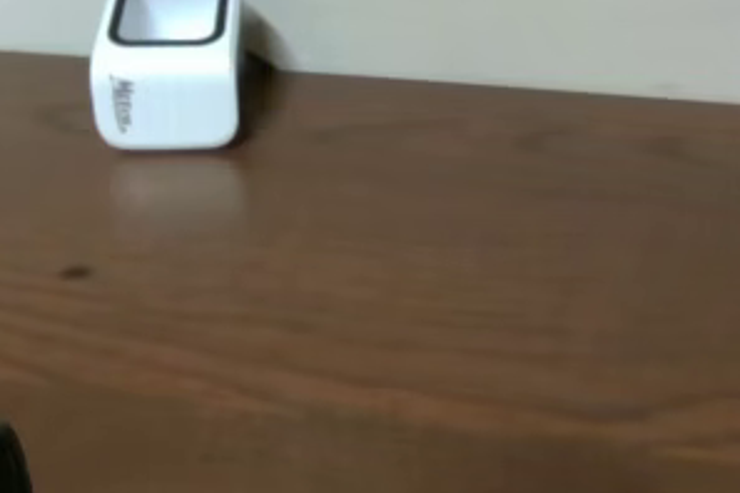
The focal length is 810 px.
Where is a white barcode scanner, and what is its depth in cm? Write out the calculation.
Position in the image: (165, 53)
Edges: (93, 57), (240, 57)
Size in the image = 240 - 93 = 147 px
Actual size ≈ 8.7 cm
Distance = focal length × actual size / size in the image = 810 × 8.7 / 147 = 47.9 cm
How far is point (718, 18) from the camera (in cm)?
56.3
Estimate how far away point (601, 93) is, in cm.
60.0
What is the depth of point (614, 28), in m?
0.576
